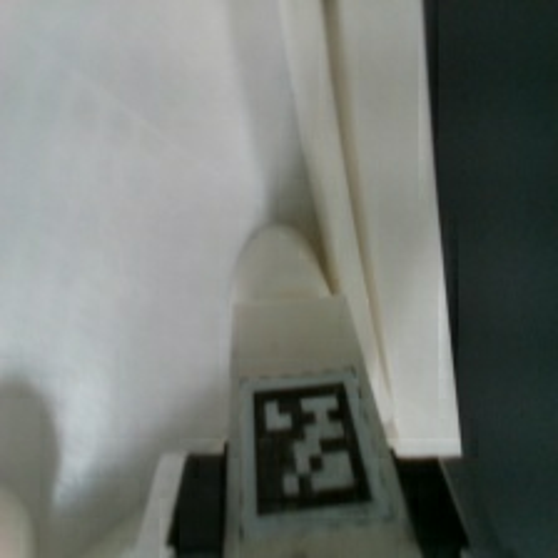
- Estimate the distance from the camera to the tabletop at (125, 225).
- 5.0 inches
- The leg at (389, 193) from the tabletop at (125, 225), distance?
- 3.2 inches
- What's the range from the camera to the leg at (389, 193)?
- 4.4 inches
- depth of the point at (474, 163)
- 5.7 inches
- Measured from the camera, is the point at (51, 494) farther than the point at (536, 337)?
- no
